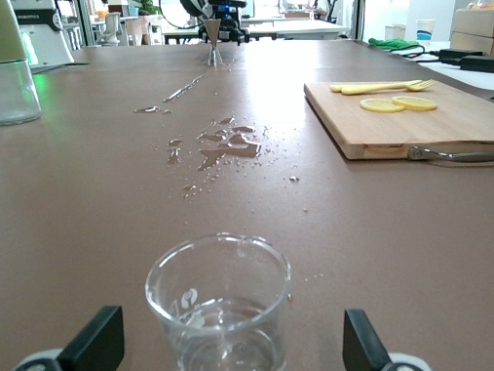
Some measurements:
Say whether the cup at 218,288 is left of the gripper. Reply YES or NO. YES
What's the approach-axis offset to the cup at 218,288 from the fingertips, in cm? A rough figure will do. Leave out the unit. 4
